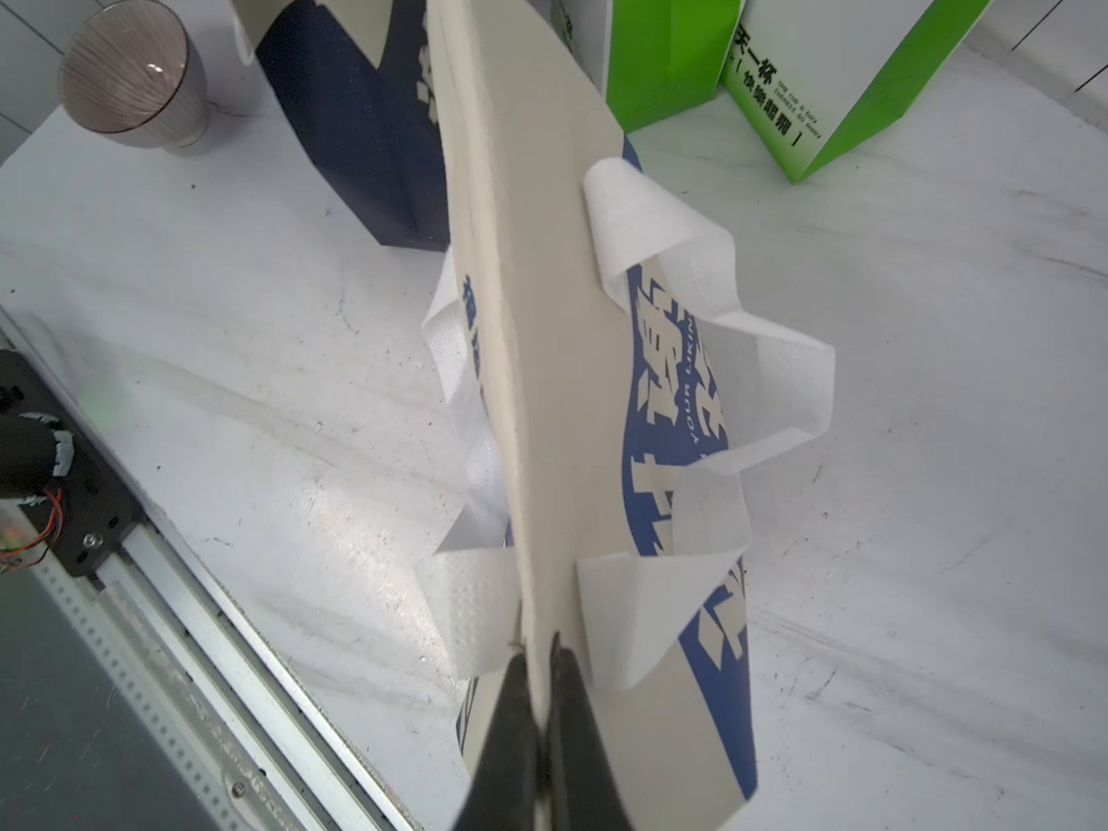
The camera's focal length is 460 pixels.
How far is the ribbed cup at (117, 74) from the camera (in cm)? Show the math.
Real size ≈ 12.8 cm
Endpoints: (59, 74), (204, 74)
Size in the image = 204 − 59 = 145 px
Distance from the camera = focal length × real size ÷ size in the image = 460 × 12.8 ÷ 145 = 40.6 cm
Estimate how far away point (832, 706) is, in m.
0.316
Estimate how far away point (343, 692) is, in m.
0.347
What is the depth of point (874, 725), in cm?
31.2
